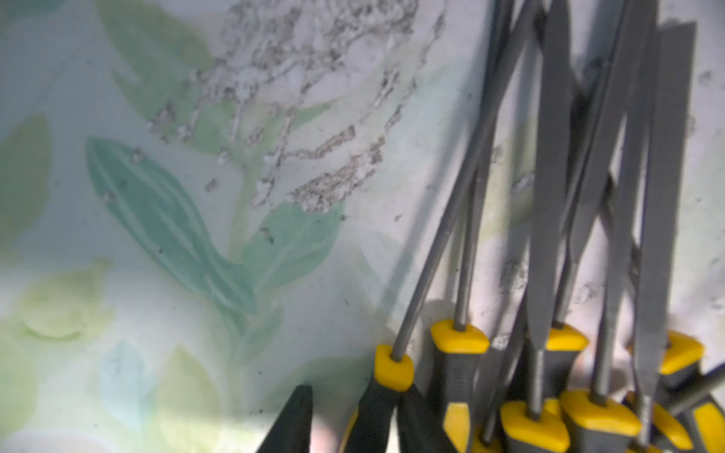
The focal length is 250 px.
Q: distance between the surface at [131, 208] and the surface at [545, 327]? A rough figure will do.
~13 cm.
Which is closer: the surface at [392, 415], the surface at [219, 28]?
The surface at [219, 28].
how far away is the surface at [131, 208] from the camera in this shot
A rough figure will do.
~7 cm.
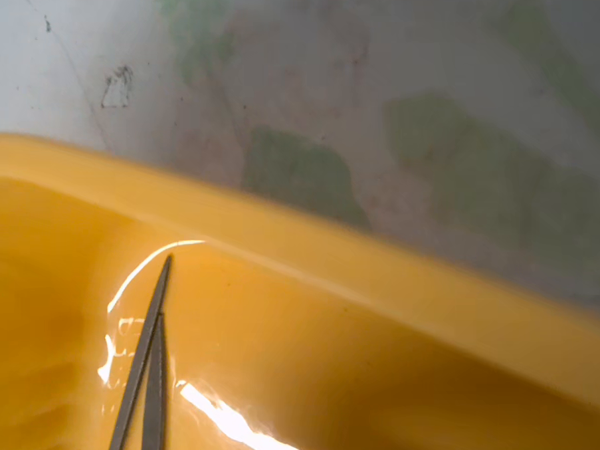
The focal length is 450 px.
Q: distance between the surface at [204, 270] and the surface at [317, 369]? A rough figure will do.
~4 cm.
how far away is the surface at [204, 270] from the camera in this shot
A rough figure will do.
~12 cm.
